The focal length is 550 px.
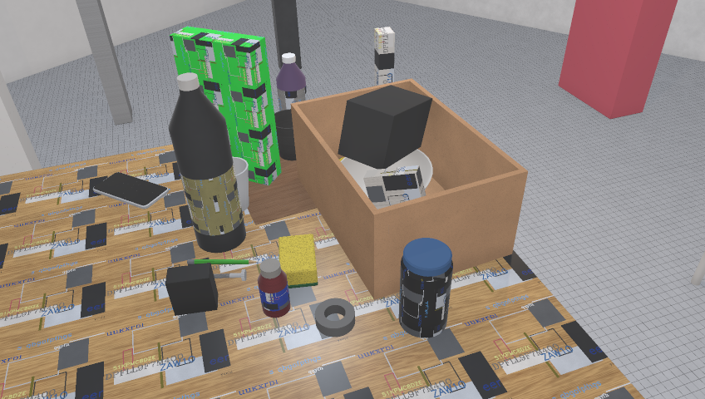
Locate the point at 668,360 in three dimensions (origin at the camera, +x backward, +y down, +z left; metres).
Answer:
(-1.615, 0.469, -0.923)

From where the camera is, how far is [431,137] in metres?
1.095

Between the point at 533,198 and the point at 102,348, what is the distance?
1.845 meters

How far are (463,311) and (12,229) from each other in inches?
33.09

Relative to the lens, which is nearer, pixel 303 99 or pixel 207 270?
pixel 207 270

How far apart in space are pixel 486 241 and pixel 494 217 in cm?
4.8

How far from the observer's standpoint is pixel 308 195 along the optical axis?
1102mm

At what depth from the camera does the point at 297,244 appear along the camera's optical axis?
92.8 cm

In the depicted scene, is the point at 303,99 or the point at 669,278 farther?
the point at 669,278

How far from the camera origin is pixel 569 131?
8.847ft

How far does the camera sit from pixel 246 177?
3.379 feet

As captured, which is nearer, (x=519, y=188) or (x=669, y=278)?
(x=519, y=188)

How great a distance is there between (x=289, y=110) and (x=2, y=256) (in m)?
0.613

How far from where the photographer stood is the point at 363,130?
3.070 feet

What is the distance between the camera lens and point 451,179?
3.487 feet

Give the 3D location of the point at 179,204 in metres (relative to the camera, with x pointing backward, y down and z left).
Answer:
(-1.092, 0.009, 0.340)

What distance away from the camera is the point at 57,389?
75.5 centimetres
